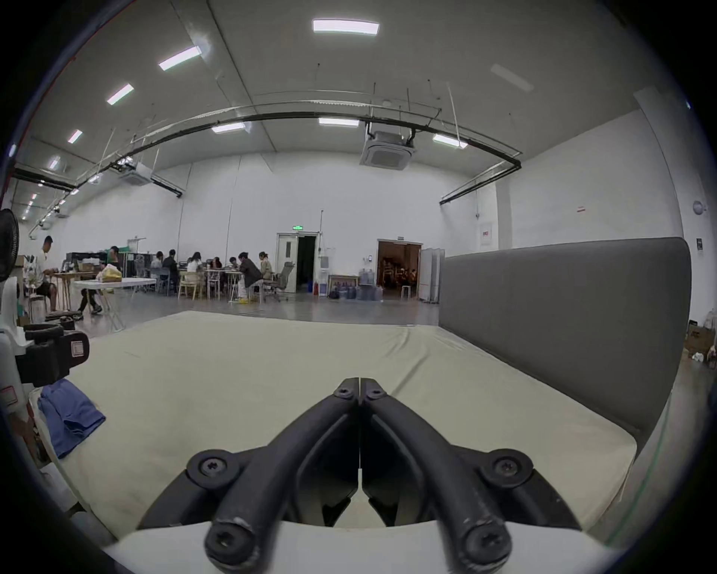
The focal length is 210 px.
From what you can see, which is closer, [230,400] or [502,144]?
[230,400]

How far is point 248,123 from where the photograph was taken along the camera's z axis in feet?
13.396

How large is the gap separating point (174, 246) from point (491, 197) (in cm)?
1242.0

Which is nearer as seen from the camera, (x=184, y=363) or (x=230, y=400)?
(x=230, y=400)

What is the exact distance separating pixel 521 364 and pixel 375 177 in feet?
24.976

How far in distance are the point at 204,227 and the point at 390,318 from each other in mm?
7306

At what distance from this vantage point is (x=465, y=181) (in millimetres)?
7307

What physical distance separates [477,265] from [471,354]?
1.514ft

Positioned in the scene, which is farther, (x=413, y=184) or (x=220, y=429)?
(x=413, y=184)

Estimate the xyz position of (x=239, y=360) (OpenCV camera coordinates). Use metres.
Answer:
(-0.450, 0.279, 0.694)

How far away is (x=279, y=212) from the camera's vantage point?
6.697 metres

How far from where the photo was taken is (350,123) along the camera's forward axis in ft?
15.744

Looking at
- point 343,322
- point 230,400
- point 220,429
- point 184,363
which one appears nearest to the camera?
point 220,429

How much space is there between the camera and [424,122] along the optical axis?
4.392 meters

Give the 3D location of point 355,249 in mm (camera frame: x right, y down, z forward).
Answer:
(-94, -1290, 7102)

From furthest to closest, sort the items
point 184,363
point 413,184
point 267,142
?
point 413,184 > point 267,142 > point 184,363

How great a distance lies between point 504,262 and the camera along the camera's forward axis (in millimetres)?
803

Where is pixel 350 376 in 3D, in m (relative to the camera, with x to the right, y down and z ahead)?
(-0.029, 0.305, 0.684)

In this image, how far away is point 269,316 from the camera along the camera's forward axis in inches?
141.80

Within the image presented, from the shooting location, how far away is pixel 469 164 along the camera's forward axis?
6.423 meters

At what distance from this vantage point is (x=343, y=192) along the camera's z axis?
22.610 feet

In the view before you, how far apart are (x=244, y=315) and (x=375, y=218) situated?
535.4cm

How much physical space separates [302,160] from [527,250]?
7.880m
